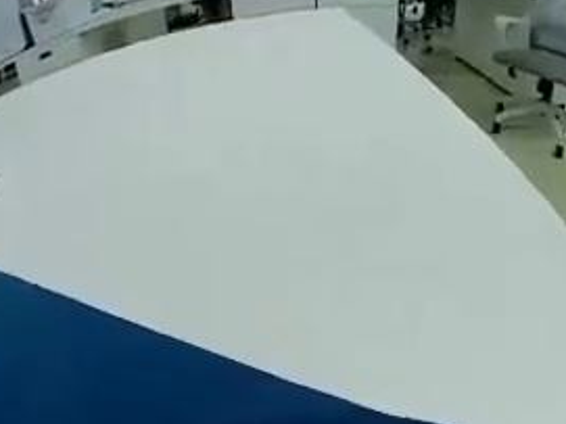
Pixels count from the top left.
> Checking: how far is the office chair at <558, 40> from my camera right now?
Its depth is about 74.7 in.
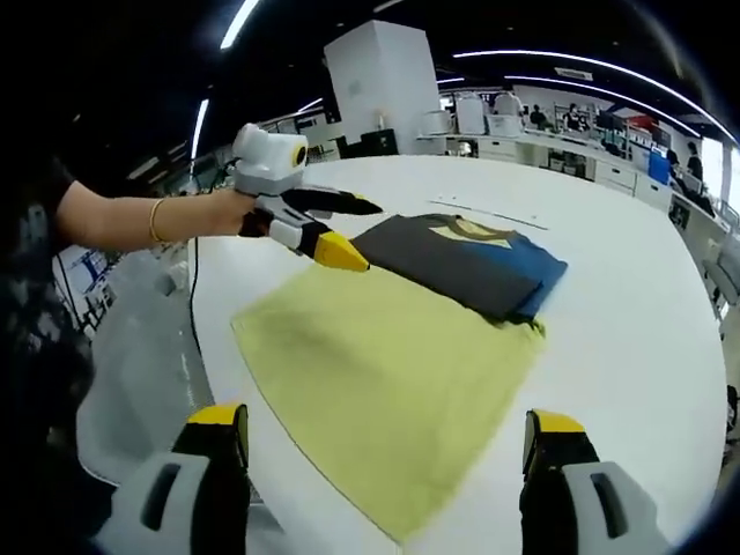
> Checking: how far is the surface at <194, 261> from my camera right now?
Its depth is about 24.1 in.
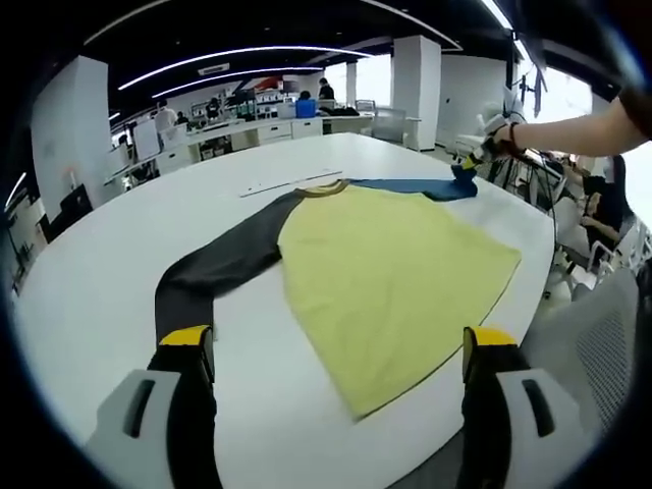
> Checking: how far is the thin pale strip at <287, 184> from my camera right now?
Its depth is about 20.4 in.
